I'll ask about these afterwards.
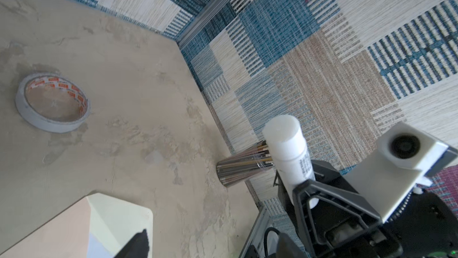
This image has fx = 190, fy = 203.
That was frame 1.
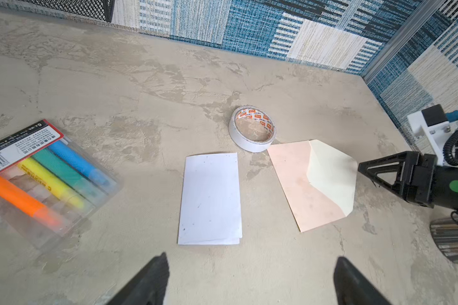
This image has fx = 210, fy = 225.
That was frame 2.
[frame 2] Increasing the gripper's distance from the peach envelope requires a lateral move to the left.
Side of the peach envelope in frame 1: left.
